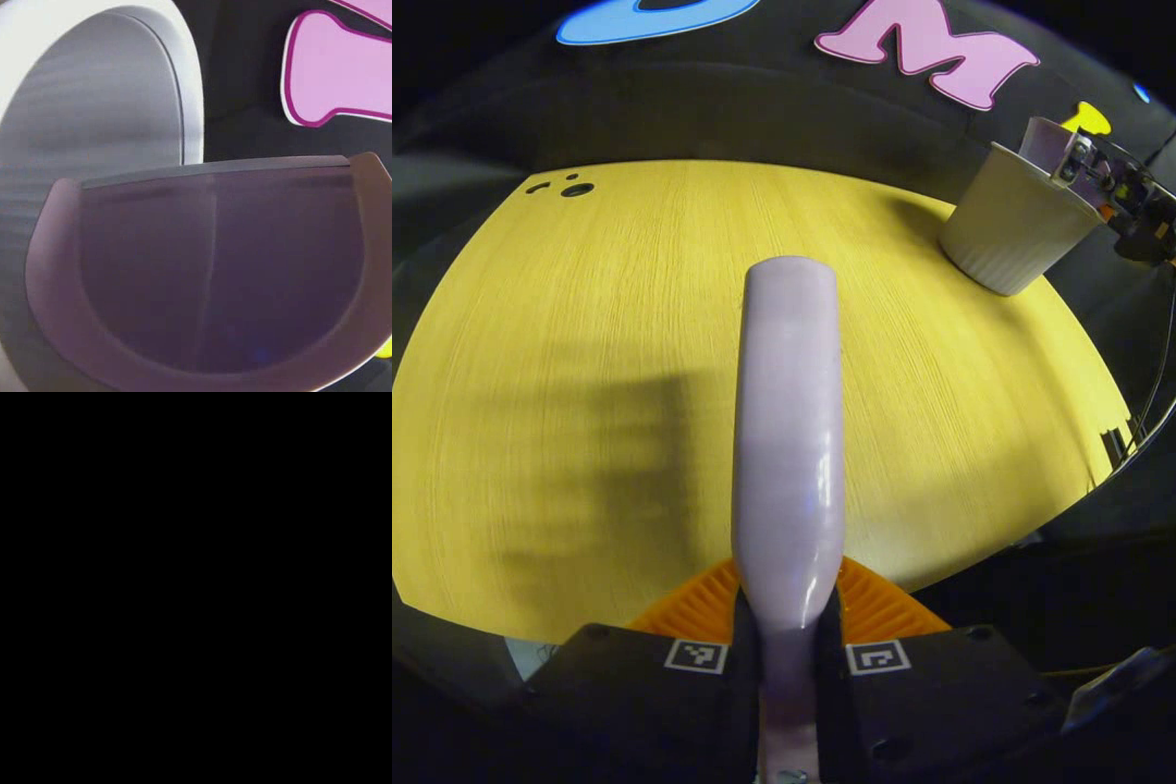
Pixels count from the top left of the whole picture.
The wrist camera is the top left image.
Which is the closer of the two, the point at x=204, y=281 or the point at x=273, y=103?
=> point at x=204, y=281
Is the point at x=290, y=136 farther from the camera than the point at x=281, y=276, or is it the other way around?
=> point at x=290, y=136
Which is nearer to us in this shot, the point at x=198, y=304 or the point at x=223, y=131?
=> point at x=198, y=304
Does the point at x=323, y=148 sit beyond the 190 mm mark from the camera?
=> yes
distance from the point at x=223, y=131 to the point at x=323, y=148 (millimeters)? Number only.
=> 119
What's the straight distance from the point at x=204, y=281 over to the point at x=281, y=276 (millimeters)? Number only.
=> 37
